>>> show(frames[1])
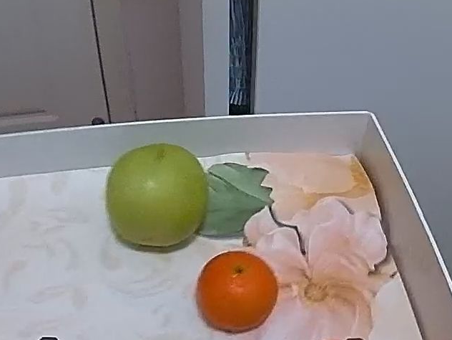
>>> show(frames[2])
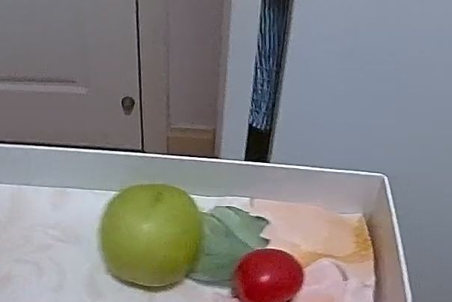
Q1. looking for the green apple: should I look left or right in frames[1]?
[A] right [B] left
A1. [B]

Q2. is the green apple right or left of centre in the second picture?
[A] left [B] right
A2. [A]

